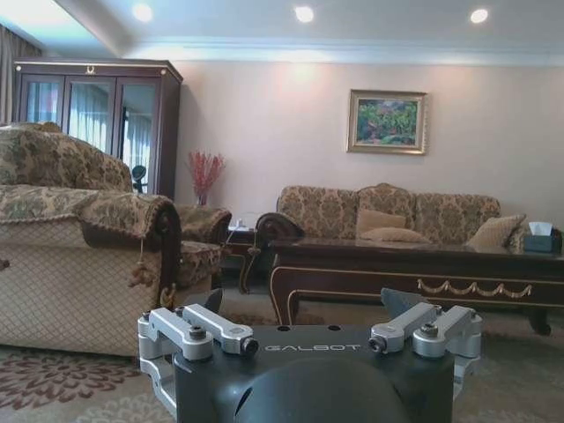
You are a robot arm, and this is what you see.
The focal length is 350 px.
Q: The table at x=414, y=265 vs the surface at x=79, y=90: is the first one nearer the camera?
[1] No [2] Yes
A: 2
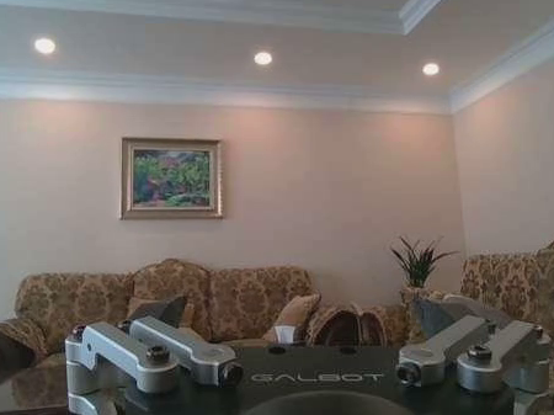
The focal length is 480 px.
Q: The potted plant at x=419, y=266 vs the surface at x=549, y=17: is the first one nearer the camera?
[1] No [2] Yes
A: 1
